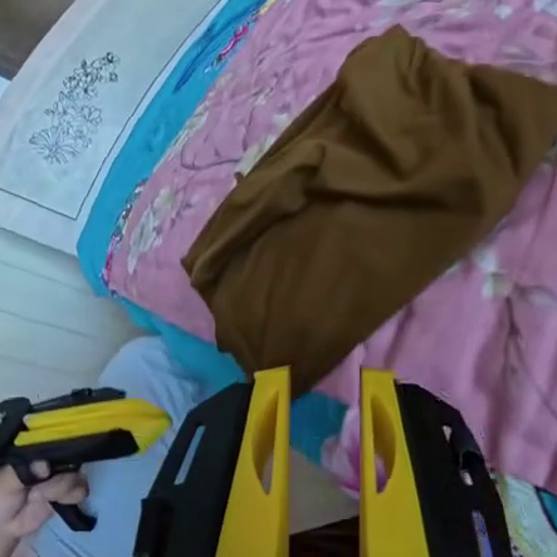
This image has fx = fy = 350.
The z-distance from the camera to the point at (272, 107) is 17.1 in.
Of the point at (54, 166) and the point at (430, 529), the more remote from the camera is the point at (54, 166).
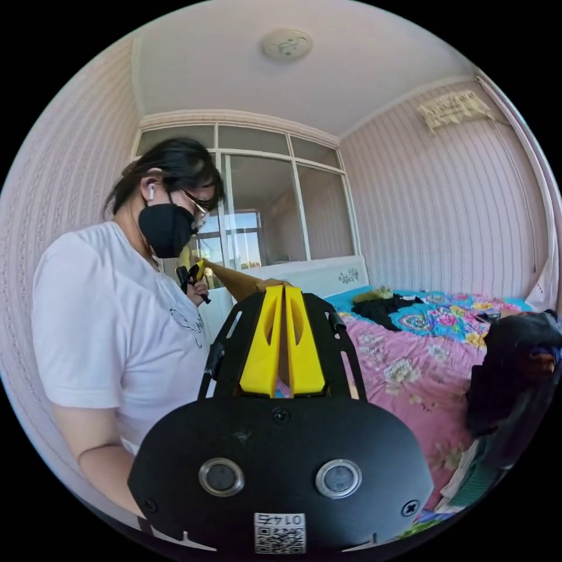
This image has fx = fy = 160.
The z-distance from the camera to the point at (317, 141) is 73.3 in.
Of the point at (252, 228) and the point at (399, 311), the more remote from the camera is the point at (252, 228).
